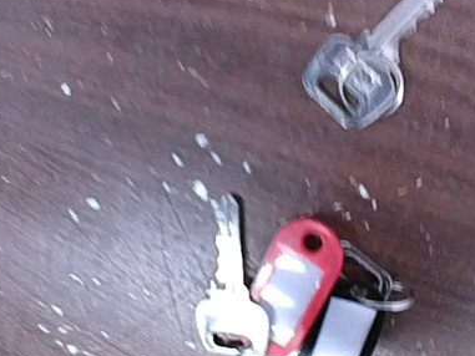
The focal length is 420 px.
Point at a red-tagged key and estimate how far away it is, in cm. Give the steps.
Location: (297, 276)
Edges: (259, 272), (323, 305)
Size in the image = sqrt((323 - 259)^2 + (305 - 272)^2) = 72 px
True size: about 2.2 cm
Depth = focal length * true size / size in the image = 420 * 2.2 / 72 = 12.8 cm
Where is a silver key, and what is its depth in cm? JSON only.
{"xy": [233, 324], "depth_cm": 12.8}
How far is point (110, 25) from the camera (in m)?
0.135
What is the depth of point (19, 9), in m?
0.144
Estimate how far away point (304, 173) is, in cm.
12.4
